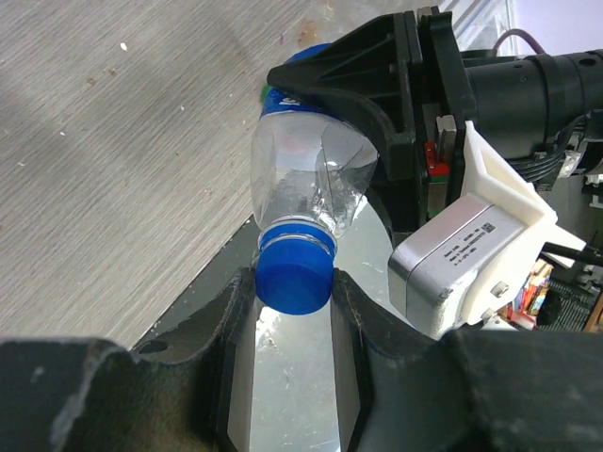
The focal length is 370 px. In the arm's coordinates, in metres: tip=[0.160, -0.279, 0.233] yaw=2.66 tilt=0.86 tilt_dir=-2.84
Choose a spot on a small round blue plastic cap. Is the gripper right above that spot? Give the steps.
Small round blue plastic cap: at (294, 272)
Where the gripper would land: (128, 188)
Gap right in the picture ≈ -0.013 m (measured in the arm's xy plane; from this camera angle, the point appears right of the landing spot)
Gap up in the picture ≈ 0.010 m (measured in the arm's xy plane; from this camera angle, the point appears below the landing spot)
Picture right, in the arm's axes = (cos(yaw), sin(yaw)) = (cos(2.66), sin(2.66)) = (-0.886, 0.463)
Picture up, in the arm's axes = (-sin(yaw), cos(yaw)) = (-0.463, -0.886)
Move = gap right × picture right + gap up × picture up = -0.013 × (-0.886, 0.463) + 0.010 × (-0.463, -0.886) = (0.007, -0.015) m
Goal = tip + move = (0.160, -0.279) + (0.007, -0.015) = (0.167, -0.294) m
Distance to move = √(0.007² + (-0.015)²) = 0.017 m
Lined up (within 0.02 m)? 0.017 < 0.02, so yes
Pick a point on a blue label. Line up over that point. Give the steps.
Blue label: at (277, 103)
Where the gripper would land: (128, 188)
Gap right in the picture ≈ 0.042 m
Gap up in the picture ≈ 0.066 m
Picture right, in the arm's axes = (cos(yaw), sin(yaw)) = (cos(2.66), sin(2.66)) = (-0.886, 0.463)
Picture up, in the arm's axes = (-sin(yaw), cos(yaw)) = (-0.463, -0.886)
Move = gap right × picture right + gap up × picture up = 0.042 × (-0.886, 0.463) + 0.066 × (-0.463, -0.886) = (-0.068, -0.039) m
Goal = tip + move = (0.160, -0.279) + (-0.068, -0.039) = (0.092, -0.318) m
Distance to move = √((-0.068)² + (-0.039)²) = 0.078 m
Lined up before the move (within 0.02 m)? 0.078 ≥ 0.02, so no
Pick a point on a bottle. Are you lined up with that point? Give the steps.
Bottle: at (313, 162)
Where the gripper would land: (128, 188)
Gap right in the picture ≈ 0.025 m
Gap up in the picture ≈ 0.040 m
Picture right, in the arm's axes = (cos(yaw), sin(yaw)) = (cos(2.66), sin(2.66)) = (-0.886, 0.463)
Picture up, in the arm's axes = (-sin(yaw), cos(yaw)) = (-0.463, -0.886)
Move = gap right × picture right + gap up × picture up = 0.025 × (-0.886, 0.463) + 0.040 × (-0.463, -0.886) = (-0.041, -0.024) m
Goal = tip + move = (0.160, -0.279) + (-0.041, -0.024) = (0.119, -0.303) m
Distance to move = √((-0.041)² + (-0.024)²) = 0.048 m
Lined up (within 0.02 m)? 0.048 ≥ 0.02, so no
